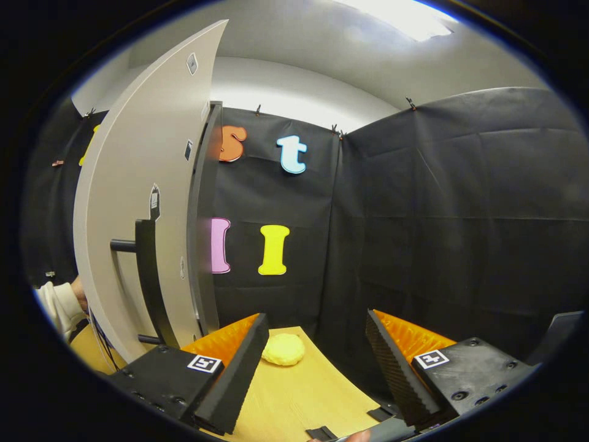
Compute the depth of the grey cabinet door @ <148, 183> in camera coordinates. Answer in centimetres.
15.8 centimetres, roughly.
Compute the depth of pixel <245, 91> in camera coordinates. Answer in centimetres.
99.4 centimetres, roughly.
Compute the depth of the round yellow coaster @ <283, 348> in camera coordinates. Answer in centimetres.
51.5 centimetres, roughly.
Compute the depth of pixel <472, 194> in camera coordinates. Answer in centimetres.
39.4 centimetres, roughly.
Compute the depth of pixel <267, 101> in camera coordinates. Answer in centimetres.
99.7 centimetres, roughly.
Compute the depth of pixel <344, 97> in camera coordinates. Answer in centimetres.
128.1 centimetres, roughly.
